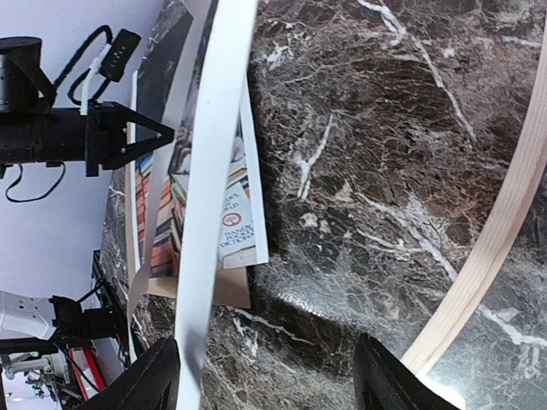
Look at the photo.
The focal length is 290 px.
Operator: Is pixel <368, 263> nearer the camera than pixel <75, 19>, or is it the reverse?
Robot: Pixel <368, 263>, it seems.
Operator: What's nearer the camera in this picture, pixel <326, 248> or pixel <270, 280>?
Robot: Pixel <326, 248>, it seems.
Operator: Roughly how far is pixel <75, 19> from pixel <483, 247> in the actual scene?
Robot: ~70.8 cm
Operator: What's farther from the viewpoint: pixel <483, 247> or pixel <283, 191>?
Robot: Looks like pixel <283, 191>.
